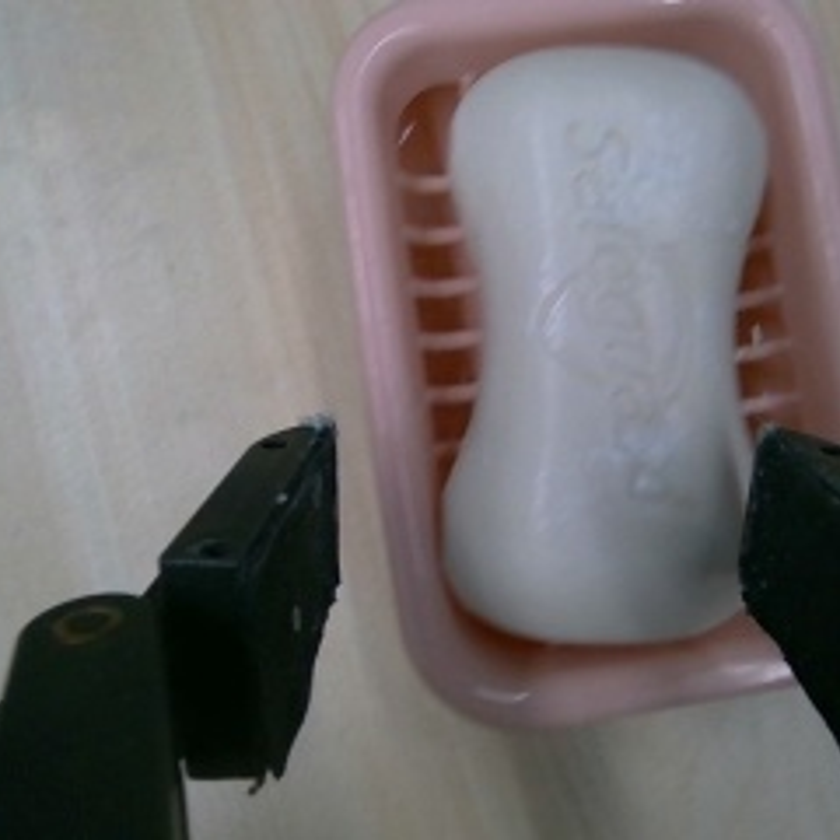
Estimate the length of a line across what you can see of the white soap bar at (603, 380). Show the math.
Physical size ≈ 9.0 cm
Opposite edges: (599, 642), (610, 47)
Size in the image = √((610 − 599)² + (642 − 47)²) = 595 px
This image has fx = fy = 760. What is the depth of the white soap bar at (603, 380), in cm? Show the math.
Depth = focal length × physical size / size in the image = 760 × 9.0 / 595 = 11.5 cm
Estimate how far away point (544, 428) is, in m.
0.110
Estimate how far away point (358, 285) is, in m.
0.124
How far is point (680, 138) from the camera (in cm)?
10.9
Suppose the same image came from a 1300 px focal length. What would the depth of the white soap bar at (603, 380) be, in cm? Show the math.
Depth = focal length × physical size / size in the image = 1300 × 9.0 / 595 = 19.7 cm
